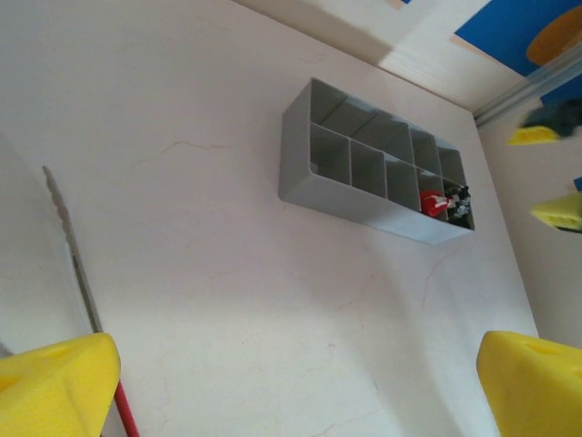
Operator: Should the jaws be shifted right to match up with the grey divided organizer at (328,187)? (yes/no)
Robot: Yes.
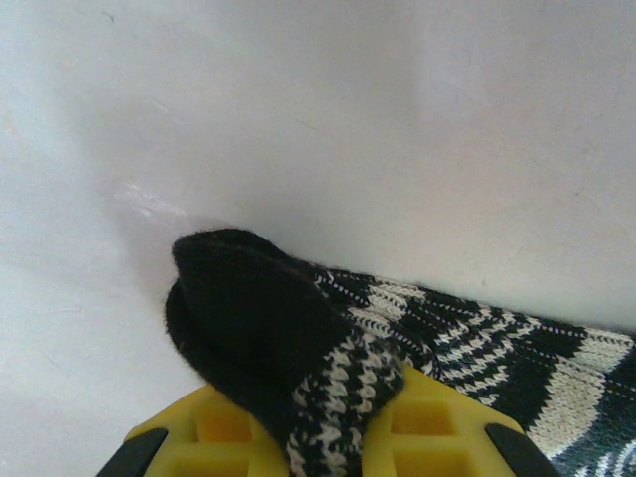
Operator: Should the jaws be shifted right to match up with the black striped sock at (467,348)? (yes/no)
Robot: Yes.
